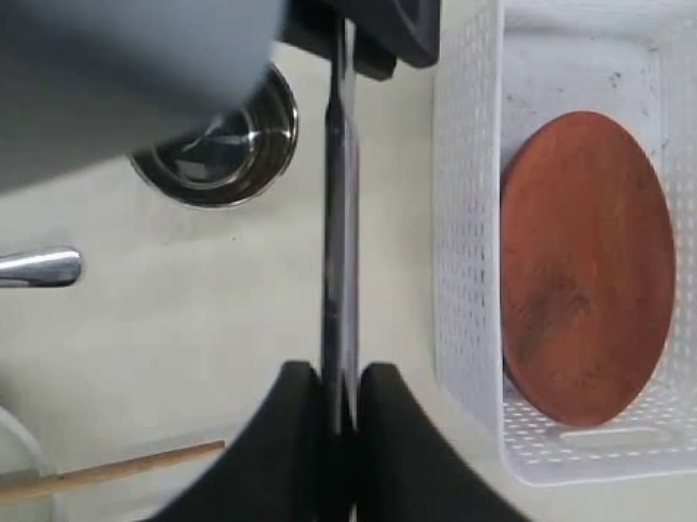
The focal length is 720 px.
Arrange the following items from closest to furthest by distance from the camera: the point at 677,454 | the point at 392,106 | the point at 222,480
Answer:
the point at 222,480 → the point at 677,454 → the point at 392,106

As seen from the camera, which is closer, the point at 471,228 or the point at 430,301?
the point at 471,228

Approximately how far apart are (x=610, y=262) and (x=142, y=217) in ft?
0.752

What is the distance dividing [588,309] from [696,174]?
8.8cm

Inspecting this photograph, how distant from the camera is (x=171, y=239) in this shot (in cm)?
34.1

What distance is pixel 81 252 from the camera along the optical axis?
1.088ft

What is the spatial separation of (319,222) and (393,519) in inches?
11.40

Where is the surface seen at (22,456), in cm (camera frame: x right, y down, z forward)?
(-13.3, 8.0, 29.5)

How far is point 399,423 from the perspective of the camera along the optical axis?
9.5 cm

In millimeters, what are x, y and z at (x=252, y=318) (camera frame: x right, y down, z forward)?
(-47, 28, 353)

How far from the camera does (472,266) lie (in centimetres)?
31.2

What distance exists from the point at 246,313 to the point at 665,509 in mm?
260

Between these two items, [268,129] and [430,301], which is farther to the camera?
[430,301]

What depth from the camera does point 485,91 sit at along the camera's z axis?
0.976ft

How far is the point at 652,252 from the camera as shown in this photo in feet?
1.240

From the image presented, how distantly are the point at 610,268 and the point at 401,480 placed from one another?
1.017 ft

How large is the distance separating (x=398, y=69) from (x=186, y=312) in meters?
0.160

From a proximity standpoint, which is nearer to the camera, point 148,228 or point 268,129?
point 268,129

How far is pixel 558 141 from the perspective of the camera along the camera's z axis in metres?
0.334

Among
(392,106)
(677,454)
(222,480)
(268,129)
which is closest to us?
(222,480)

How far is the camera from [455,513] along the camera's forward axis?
7.4 cm

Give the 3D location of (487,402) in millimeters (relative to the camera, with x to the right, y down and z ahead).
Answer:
(57, 58, 303)

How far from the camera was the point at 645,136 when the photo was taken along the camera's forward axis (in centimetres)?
39.1
